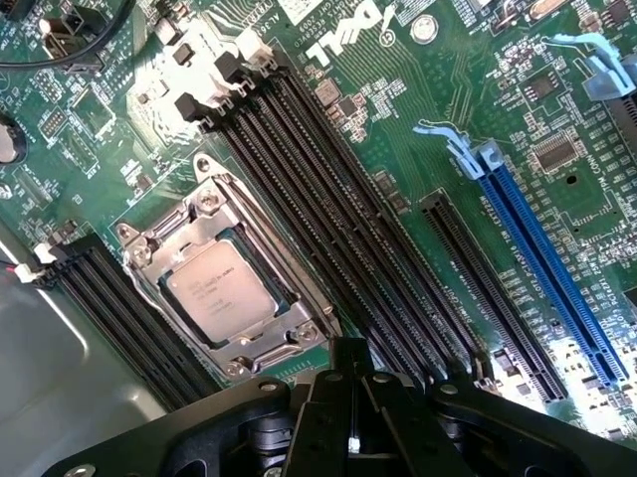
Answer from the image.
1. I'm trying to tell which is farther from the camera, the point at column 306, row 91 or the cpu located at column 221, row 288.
the cpu located at column 221, row 288
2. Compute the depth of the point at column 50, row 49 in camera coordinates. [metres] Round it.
0.14 m
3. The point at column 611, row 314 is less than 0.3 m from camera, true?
yes
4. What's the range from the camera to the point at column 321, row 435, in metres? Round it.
0.08 m
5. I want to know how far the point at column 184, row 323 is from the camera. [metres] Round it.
0.19 m
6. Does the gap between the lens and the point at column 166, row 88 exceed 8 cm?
yes
